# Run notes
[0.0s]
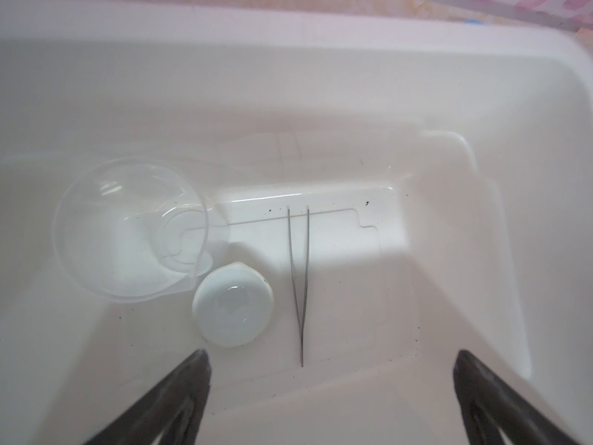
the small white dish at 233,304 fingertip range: 15.3 centimeters.
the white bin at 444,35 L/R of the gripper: Right.
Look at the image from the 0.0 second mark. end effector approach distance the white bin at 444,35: 6.1 centimeters.
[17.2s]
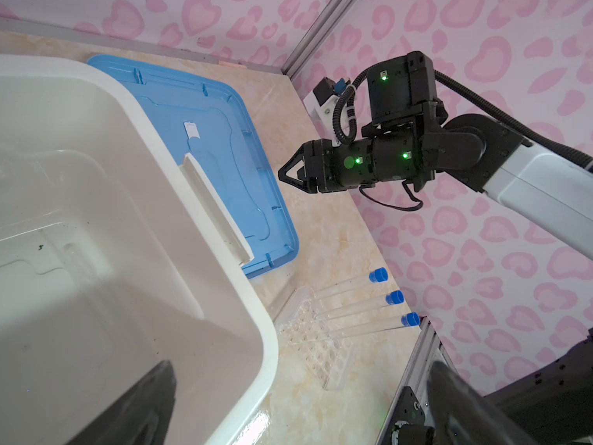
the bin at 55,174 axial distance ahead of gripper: 15.4 centimeters.
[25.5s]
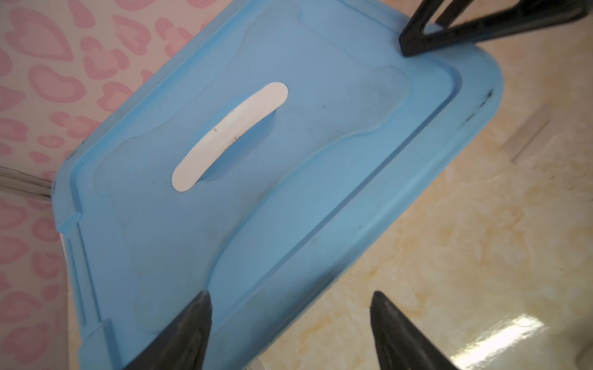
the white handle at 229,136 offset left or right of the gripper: 4.4 centimeters left.
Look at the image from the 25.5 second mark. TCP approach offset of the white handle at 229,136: 10.0 centimeters.
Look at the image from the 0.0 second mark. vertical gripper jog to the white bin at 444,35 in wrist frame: 10.6 centimeters up.
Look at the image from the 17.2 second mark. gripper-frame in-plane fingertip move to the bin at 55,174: 20.0 centimeters left, 2.5 centimeters up.
